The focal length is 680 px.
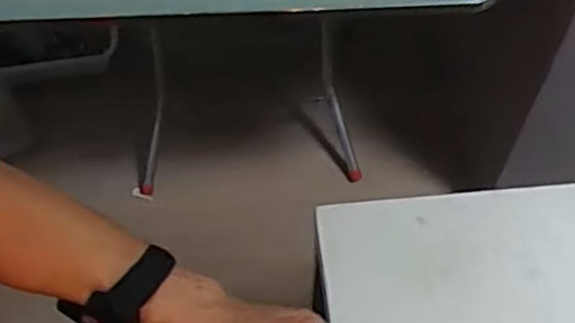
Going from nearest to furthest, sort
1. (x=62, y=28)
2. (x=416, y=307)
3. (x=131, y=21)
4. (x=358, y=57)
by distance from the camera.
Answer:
1. (x=416, y=307)
2. (x=131, y=21)
3. (x=358, y=57)
4. (x=62, y=28)

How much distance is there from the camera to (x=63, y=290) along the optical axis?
461 mm

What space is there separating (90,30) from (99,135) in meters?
0.239

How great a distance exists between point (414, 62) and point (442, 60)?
47 millimetres

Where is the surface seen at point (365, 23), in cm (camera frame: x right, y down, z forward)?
(12.4, -22.0, 107.1)

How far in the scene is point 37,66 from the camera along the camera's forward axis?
123.2cm

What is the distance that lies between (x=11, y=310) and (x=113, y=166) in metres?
0.261

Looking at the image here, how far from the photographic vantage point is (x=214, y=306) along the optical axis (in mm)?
489

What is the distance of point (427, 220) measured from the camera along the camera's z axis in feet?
2.067

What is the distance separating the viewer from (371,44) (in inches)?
42.53

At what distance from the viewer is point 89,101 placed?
1.134 metres

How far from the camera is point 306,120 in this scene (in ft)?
3.828

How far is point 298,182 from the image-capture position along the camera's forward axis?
1.160 meters

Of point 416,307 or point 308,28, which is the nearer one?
point 416,307

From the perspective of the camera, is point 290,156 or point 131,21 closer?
point 131,21

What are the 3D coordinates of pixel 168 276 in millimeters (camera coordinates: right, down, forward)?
(-84, 81, 485)

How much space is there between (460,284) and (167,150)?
652 millimetres

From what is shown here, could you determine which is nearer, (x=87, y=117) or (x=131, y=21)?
(x=131, y=21)

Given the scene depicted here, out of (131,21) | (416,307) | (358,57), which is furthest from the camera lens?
(358,57)

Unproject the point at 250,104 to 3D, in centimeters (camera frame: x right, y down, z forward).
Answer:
(-6.3, -9.8, 116.3)

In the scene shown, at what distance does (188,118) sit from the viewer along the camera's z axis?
3.804 ft

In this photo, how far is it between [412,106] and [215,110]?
1.091 feet

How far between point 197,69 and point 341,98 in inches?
9.75
